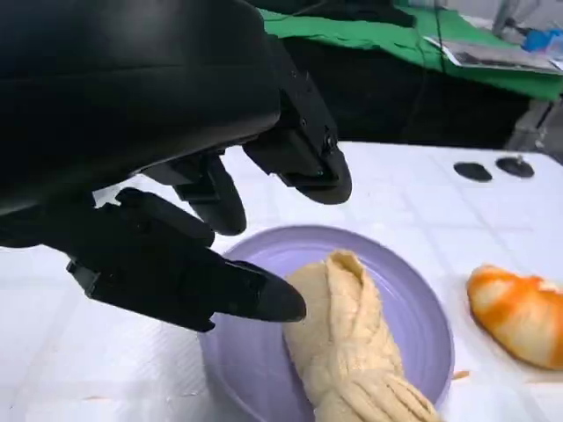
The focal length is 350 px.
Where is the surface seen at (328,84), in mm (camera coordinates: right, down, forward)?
(93, -283, 763)

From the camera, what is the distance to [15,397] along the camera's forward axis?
0.738 ft

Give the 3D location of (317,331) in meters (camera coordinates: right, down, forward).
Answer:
(0.020, 0.076, 0.219)

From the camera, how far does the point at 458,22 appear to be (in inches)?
45.55

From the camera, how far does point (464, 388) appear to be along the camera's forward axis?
0.259 m

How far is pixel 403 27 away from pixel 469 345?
2.928ft

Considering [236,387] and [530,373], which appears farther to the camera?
[530,373]

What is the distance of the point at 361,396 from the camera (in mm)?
171

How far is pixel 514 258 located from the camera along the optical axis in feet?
1.260

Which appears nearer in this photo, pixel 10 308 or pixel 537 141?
pixel 10 308

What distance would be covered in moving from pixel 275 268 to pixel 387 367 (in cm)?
15.9

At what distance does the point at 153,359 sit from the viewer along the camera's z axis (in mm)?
255

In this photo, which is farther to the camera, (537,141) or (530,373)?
(537,141)

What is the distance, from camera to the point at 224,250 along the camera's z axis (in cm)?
35.2

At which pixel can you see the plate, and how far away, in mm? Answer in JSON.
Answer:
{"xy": [423, 308], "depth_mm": 298}

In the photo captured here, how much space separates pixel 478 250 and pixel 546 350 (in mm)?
141

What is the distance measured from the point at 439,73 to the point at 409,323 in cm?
64.6

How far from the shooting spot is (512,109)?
78.7cm

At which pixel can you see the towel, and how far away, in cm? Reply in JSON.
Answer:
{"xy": [356, 347], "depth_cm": 19.5}
